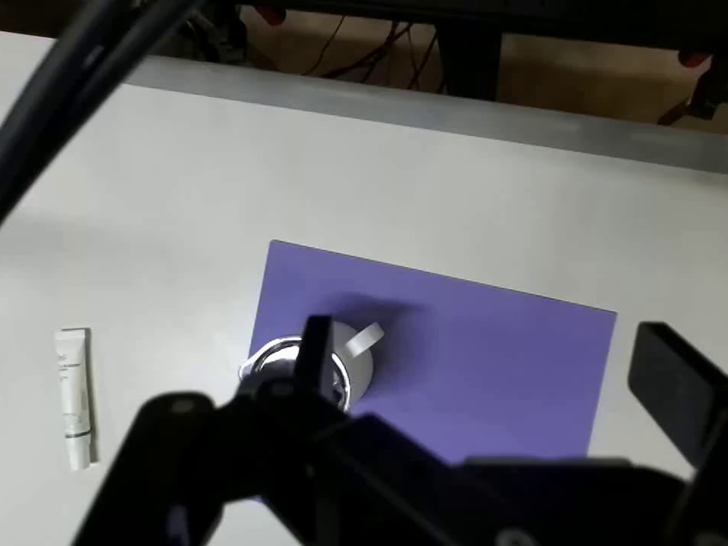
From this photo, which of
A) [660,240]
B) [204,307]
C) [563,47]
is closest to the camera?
[660,240]

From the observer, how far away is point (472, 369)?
0.507 meters

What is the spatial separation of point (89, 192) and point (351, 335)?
1.032 ft

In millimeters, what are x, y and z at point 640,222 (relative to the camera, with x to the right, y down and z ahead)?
(240, -44, 477)

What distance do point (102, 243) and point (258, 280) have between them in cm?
17.1

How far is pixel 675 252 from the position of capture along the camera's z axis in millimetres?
472

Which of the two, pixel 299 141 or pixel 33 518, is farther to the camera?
pixel 33 518

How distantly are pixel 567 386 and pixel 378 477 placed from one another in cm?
45.1

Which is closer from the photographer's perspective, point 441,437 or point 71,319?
point 441,437

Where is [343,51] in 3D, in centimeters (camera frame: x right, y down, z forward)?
(-5.2, -55.9, 140.7)

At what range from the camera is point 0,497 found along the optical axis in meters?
0.618

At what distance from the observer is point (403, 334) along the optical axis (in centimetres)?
51.9

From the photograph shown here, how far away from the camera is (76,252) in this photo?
0.584 metres

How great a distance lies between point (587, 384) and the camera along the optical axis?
48.7cm

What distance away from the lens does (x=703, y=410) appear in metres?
0.124

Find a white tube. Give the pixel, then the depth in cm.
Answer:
[73, 398], 57.6 cm

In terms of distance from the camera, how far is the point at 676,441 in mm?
135

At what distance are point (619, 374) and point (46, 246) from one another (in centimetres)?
57.8

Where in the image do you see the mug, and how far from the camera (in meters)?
[362,371], 0.479 meters
